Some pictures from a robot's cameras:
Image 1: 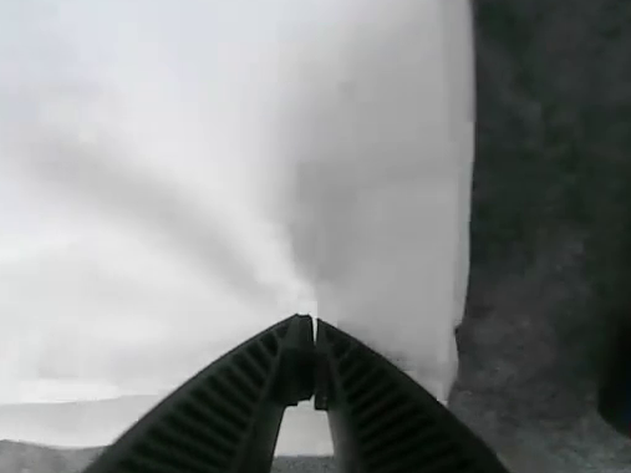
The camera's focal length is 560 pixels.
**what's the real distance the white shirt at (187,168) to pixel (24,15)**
3.7 centimetres.

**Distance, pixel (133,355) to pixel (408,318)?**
7.4 centimetres.

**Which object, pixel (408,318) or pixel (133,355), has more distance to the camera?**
Pixel (133,355).

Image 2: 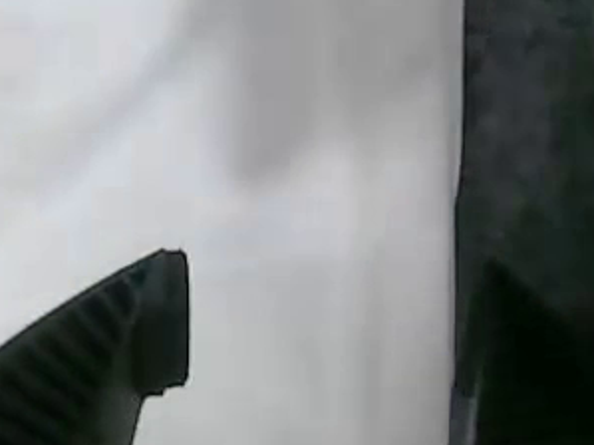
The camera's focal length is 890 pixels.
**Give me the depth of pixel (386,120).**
14.4 centimetres.

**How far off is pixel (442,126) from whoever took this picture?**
14.5 centimetres.

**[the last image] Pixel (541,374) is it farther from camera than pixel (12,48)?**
No.

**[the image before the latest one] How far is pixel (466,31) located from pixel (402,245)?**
4.6 centimetres.

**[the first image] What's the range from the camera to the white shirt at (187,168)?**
11.3 centimetres.

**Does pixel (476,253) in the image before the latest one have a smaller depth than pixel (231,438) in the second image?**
Yes.

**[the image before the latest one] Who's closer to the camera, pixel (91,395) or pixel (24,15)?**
Pixel (24,15).

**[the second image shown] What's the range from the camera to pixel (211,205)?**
15.1 centimetres.

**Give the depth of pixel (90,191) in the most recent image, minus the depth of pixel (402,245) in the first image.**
2.9 centimetres.

